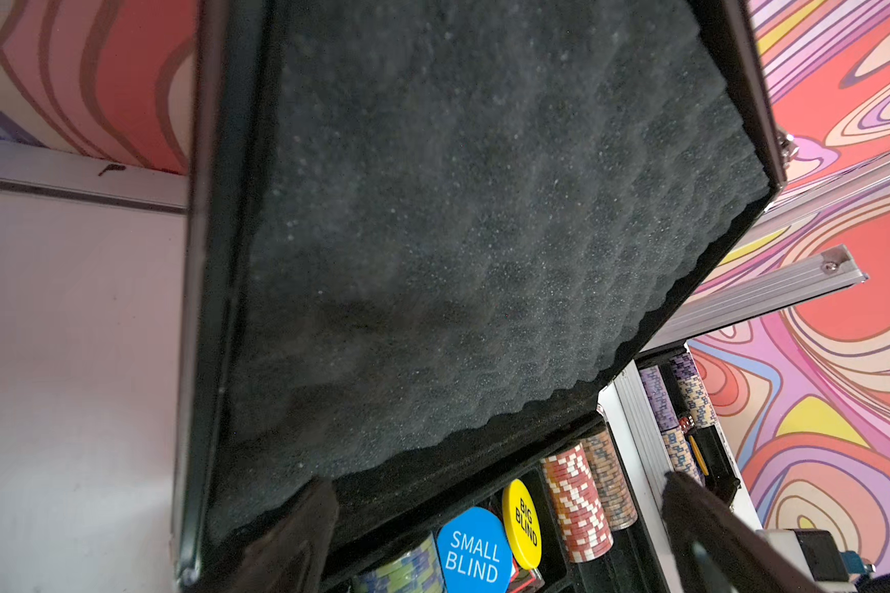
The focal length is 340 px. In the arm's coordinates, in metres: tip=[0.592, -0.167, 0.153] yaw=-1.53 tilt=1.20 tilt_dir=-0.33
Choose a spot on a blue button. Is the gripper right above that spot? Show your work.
Blue button: at (474, 557)
Where the gripper would land: (355, 514)
Gap right in the image ≈ 0.086 m
Gap up in the image ≈ -0.017 m
Image right, in the arm's axes = (cos(yaw), sin(yaw)) = (cos(-1.53), sin(-1.53)) = (0.041, -0.999)
Image up, in the arm's axes = (-sin(yaw), cos(yaw)) = (0.999, 0.041)
Move = gap right × image right + gap up × image up = 0.086 × (0.041, -0.999) + (-0.017) × (0.999, 0.041) = (-0.013, -0.087) m
New position = tip + move = (0.592, -0.167) + (-0.013, -0.087) = (0.579, -0.254) m
Length of the move = √((-0.013)² + (-0.087)²) = 0.088 m
Lined up (within 0.02 m)? 0.088 ≥ 0.02, so no
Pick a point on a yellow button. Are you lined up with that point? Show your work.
Yellow button: at (522, 523)
Where the gripper would land: (355, 514)
Gap right in the image ≈ 0.122 m
Gap up in the image ≈ 0.000 m
Image right, in the arm's axes = (cos(yaw), sin(yaw)) = (cos(-1.53), sin(-1.53)) = (0.041, -0.999)
Image up, in the arm's axes = (-sin(yaw), cos(yaw)) = (0.999, 0.041)
Move = gap right × image right + gap up × image up = 0.122 × (0.041, -0.999) + 0.000 × (0.999, 0.041) = (0.005, -0.122) m
New position = tip + move = (0.592, -0.167) + (0.005, -0.122) = (0.597, -0.289) m
Length of the move = √(0.005² + (-0.122)²) = 0.122 m
Lined up (within 0.02 m)? 0.122 ≥ 0.02, so no
